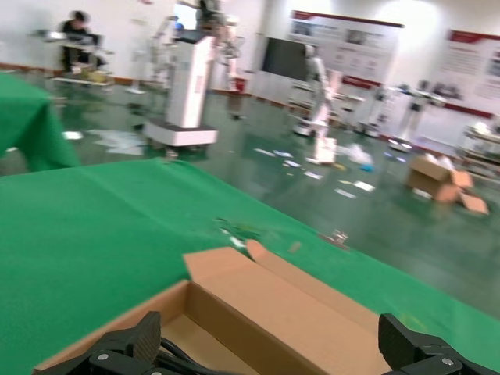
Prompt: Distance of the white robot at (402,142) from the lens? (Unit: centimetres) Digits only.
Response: 569.4

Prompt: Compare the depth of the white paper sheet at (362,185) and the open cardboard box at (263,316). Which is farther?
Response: white paper sheet

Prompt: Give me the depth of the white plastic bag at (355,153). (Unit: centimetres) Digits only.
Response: 483.0

